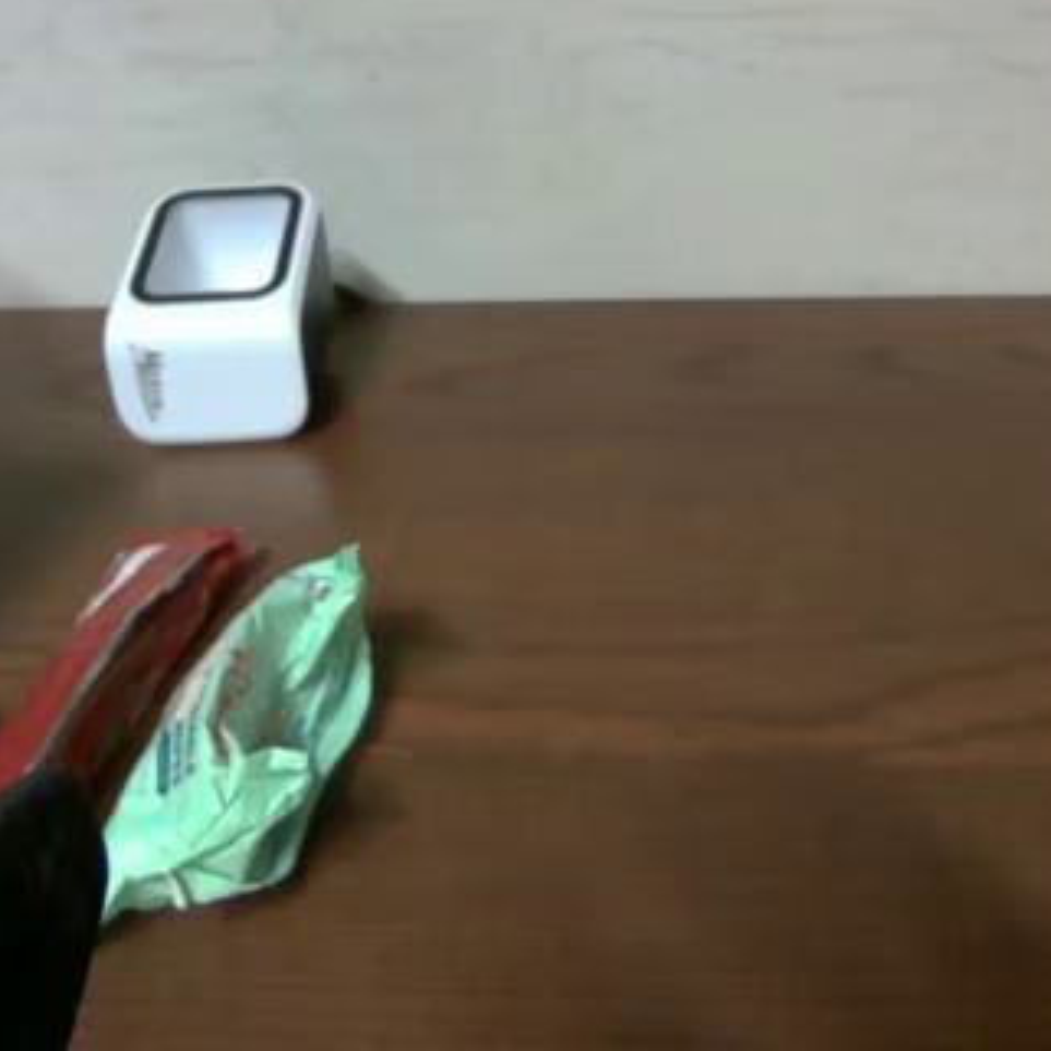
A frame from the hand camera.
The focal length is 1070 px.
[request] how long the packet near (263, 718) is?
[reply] Roughly 0.107 m
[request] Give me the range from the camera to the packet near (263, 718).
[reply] Roughly 0.288 m
